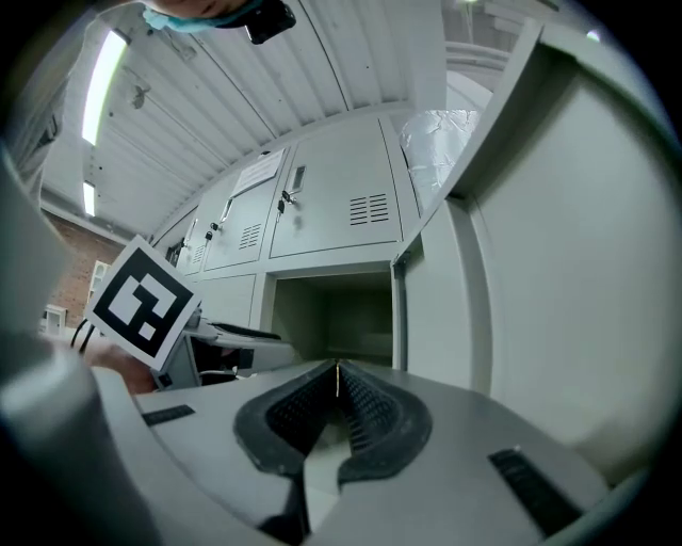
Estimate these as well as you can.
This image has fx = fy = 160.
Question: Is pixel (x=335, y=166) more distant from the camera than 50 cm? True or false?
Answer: False

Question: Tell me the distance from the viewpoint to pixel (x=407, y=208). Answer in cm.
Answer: 24.6 cm

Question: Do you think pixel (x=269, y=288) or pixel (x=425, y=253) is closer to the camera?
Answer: Pixel (x=425, y=253)

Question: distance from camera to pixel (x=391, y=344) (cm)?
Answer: 54.9 cm

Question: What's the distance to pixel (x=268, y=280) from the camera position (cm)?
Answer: 30.7 cm

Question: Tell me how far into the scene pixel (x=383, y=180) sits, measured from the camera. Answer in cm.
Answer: 27.7 cm

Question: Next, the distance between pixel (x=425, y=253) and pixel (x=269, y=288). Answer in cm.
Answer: 28.4 cm

